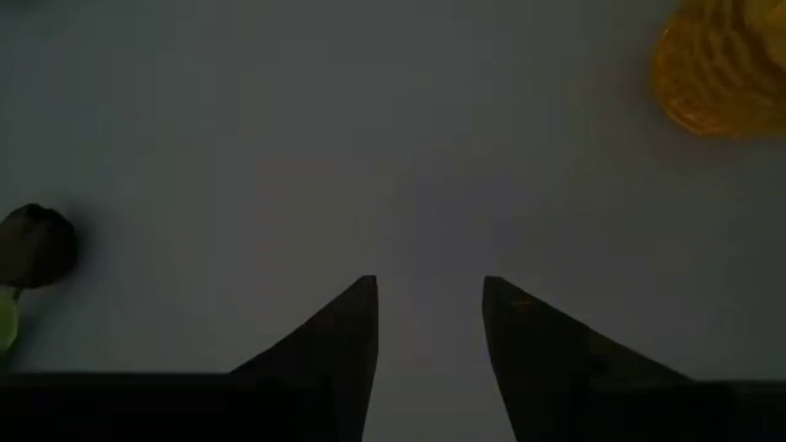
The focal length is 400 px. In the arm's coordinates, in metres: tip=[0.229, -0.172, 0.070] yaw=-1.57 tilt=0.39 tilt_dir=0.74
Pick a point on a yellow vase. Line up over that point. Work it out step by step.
Yellow vase: at (725, 68)
Spot straight below the gripper: (464, 252)
Offset right in the image ≈ 0.082 m
Offset up in the image ≈ 0.065 m
Image right, in the arm's axes = (cos(yaw), sin(yaw)) = (cos(-1.57), sin(-1.57)) = (0.001, -1.000)
Image up, in the arm's axes = (-sin(yaw), cos(yaw)) = (1.000, 0.001)
Move = offset right * image right + offset up * image up = 0.082 * (0.001, -1.000) + 0.065 * (1.000, 0.001) = (0.065, -0.082) m
Goal = tip + move = (0.229, -0.172) + (0.065, -0.082) = (0.294, -0.254) m
Distance to move = sqrt(0.065^2 + (-0.082)^2) = 0.105 m
Already lined up (within 0.02 m)? 0.105 >= 0.02, so no
